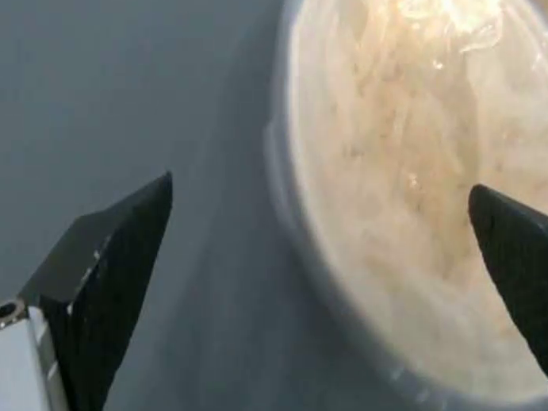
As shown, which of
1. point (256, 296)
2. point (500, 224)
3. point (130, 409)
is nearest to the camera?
point (500, 224)

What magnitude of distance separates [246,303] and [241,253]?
0.060 feet

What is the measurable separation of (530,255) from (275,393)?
0.106 meters

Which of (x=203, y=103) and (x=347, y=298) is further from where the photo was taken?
(x=203, y=103)

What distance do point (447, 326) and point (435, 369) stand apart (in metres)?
0.015

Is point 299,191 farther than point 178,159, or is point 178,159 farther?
point 178,159

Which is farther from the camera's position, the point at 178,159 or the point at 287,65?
the point at 178,159

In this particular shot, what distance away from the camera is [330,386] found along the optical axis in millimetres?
171

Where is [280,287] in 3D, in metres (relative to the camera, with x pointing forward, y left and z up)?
(0.182, -0.003, -0.029)

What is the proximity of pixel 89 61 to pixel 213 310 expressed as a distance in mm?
116

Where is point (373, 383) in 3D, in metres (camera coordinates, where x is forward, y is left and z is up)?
(0.177, -0.046, -0.062)

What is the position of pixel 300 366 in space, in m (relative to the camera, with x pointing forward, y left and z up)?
(0.171, -0.012, -0.053)

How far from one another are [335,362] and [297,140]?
84 mm

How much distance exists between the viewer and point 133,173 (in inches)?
7.25

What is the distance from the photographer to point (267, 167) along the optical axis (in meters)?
0.206

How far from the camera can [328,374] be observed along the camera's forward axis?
0.173 meters

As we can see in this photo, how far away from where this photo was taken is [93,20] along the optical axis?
21.1cm

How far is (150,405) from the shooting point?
150 mm

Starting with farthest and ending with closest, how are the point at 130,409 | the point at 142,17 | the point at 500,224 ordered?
1. the point at 142,17
2. the point at 130,409
3. the point at 500,224

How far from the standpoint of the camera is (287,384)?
16.7 cm

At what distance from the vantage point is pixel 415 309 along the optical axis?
0.124 meters

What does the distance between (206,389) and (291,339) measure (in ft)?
0.132

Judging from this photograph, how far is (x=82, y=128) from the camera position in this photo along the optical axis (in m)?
0.185
